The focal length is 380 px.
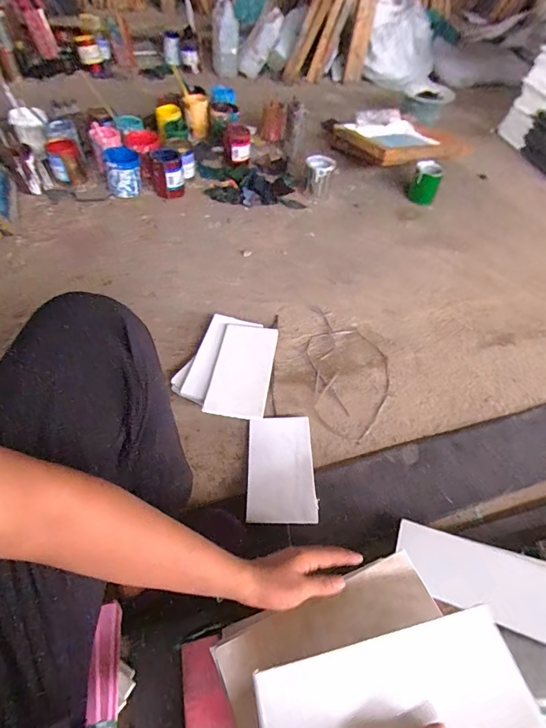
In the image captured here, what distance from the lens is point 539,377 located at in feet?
3.285

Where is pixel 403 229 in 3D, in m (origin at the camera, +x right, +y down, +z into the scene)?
(0.461, -0.473, 1.338)

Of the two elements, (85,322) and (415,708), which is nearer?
(415,708)

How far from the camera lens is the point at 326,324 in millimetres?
1095

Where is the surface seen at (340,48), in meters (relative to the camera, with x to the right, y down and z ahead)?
(0.359, -1.668, 2.005)

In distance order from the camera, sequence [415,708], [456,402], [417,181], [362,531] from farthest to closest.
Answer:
[417,181], [456,402], [362,531], [415,708]

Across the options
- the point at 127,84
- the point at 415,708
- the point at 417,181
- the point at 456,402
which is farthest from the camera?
the point at 127,84

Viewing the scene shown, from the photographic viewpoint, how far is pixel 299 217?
4.596ft

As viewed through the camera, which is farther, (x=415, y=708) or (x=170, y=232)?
(x=170, y=232)

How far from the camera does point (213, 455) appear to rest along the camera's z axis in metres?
0.833

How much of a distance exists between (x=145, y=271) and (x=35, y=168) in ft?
1.834

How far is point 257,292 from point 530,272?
3.065 ft

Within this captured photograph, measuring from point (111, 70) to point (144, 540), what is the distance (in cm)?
234.3

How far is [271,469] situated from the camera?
0.814 meters

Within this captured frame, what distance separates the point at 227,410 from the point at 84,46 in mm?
2145

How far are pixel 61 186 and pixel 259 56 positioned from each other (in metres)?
1.289

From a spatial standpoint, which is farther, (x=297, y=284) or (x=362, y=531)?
(x=297, y=284)

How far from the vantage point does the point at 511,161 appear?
1671mm

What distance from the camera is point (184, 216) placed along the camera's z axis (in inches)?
51.76

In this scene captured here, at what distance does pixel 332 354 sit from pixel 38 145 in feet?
4.627

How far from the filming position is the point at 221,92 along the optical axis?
185.9 cm

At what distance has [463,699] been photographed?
0.400 metres

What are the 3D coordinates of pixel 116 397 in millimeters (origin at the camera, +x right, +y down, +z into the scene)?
(-242, 51, 585)
